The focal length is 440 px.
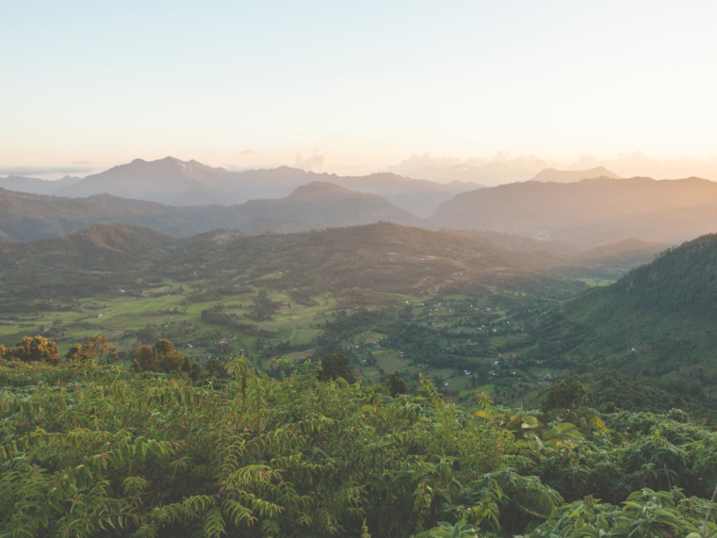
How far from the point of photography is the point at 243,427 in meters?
5.59

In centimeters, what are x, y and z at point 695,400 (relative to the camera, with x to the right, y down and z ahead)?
(4459, 1718, 5485)

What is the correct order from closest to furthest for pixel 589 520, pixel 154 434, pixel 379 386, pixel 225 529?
pixel 589 520
pixel 225 529
pixel 154 434
pixel 379 386

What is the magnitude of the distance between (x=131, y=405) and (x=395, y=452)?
342 centimetres

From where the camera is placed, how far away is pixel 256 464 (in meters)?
4.72

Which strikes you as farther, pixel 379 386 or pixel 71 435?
pixel 379 386

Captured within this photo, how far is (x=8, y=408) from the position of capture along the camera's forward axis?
24.9 feet

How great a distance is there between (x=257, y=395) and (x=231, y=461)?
3.99 ft

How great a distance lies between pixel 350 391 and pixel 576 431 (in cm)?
413

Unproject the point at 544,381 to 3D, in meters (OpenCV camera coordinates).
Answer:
(32.82, 19.17, 74.98)

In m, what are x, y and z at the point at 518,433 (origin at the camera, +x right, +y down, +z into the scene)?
(2.81, 2.79, 7.53)

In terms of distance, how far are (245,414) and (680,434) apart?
7.85m

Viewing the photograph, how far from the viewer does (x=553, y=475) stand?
596 centimetres

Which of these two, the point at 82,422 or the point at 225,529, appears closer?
the point at 225,529

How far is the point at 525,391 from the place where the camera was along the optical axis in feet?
230

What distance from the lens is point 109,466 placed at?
483 cm

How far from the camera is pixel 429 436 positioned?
6043 mm

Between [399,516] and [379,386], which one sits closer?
[399,516]

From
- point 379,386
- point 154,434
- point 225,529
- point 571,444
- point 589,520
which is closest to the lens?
point 589,520

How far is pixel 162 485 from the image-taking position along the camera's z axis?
16.2ft

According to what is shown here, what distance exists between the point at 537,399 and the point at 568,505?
6465 centimetres

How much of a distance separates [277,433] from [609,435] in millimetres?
6632

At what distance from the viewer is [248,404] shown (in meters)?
5.96
